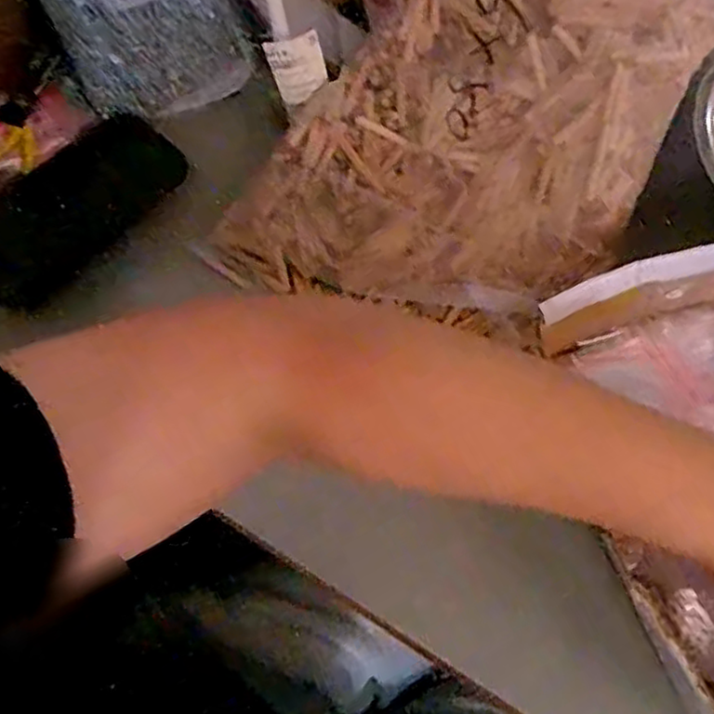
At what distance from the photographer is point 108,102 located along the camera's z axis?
55.4 centimetres

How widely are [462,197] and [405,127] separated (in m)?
0.06

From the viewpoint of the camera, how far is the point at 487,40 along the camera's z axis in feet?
1.43

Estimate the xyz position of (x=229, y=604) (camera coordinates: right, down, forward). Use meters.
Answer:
(-0.097, 0.195, 0.563)

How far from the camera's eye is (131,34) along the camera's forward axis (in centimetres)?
51.5

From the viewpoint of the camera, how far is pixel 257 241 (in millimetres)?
489

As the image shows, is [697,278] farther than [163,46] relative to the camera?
No

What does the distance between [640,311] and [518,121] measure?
0.15 metres

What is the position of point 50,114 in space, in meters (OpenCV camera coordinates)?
(-0.236, -0.192, 0.551)

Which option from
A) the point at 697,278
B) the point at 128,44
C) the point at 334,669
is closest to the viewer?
the point at 697,278

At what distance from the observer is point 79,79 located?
536 mm

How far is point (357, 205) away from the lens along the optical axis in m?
0.48

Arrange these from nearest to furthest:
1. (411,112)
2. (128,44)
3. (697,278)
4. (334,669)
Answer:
(697,278) < (411,112) < (128,44) < (334,669)

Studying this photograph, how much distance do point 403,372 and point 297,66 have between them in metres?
0.24

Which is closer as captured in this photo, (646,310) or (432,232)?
(646,310)

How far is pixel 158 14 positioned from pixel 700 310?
444mm

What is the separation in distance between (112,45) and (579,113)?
13.67 inches

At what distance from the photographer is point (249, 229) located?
48.9cm

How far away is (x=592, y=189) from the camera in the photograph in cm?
42.5

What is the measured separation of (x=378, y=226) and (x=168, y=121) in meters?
0.22

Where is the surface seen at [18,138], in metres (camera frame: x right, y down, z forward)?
(-0.260, -0.172, 0.552)

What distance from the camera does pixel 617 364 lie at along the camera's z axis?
413mm

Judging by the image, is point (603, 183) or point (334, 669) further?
point (334, 669)
